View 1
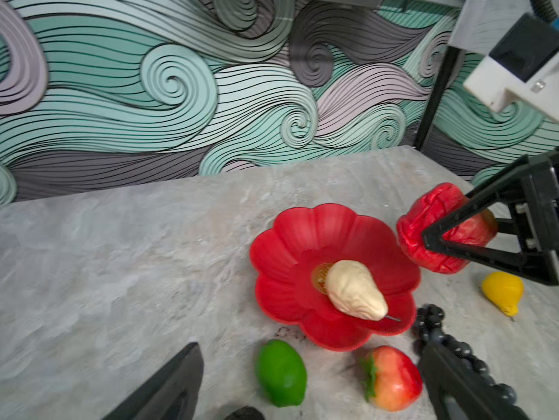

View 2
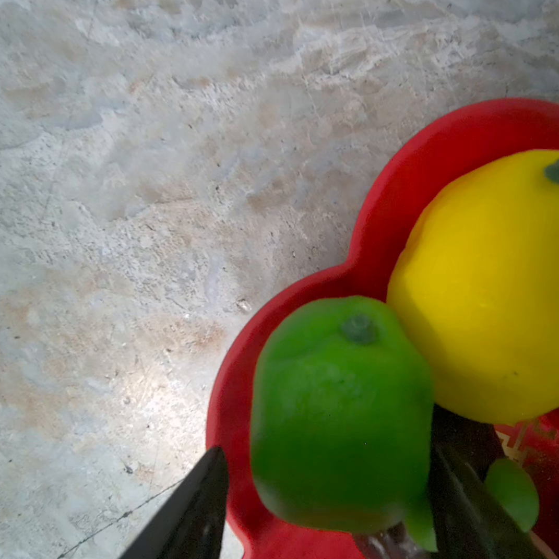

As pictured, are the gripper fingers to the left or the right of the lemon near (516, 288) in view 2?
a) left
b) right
a
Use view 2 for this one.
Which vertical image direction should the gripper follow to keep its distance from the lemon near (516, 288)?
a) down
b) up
a
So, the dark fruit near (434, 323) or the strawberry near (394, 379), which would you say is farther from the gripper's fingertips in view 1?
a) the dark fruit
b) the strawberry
a
